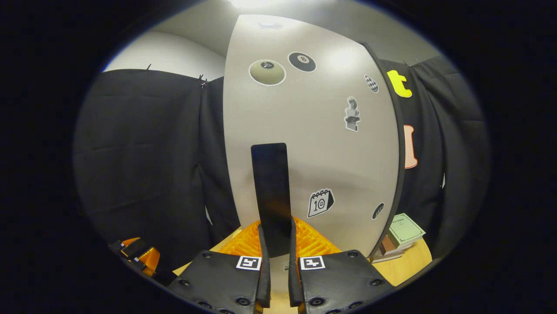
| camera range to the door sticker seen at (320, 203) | 20.4 centimeters |
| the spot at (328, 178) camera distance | 20.5 centimeters |
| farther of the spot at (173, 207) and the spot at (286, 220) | The spot at (173, 207) |
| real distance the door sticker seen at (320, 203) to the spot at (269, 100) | 18.6 centimeters |
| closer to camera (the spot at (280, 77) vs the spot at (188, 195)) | The spot at (280, 77) |
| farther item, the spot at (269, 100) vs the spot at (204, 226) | The spot at (204, 226) |
